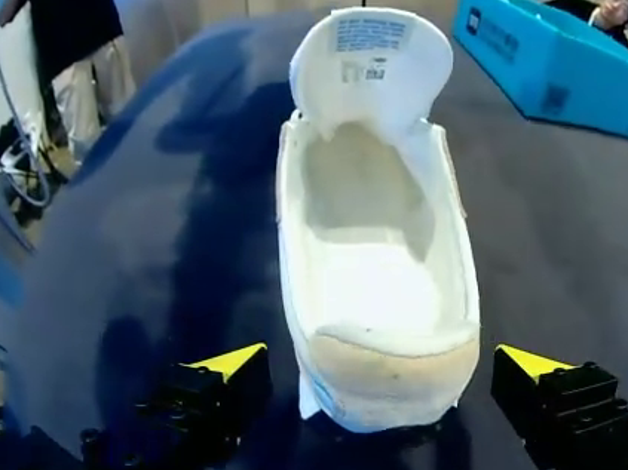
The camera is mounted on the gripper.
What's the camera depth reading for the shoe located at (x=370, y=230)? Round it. 22 cm
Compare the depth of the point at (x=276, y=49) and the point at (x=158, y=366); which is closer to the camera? the point at (x=158, y=366)
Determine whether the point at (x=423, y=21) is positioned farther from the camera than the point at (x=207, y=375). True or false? true
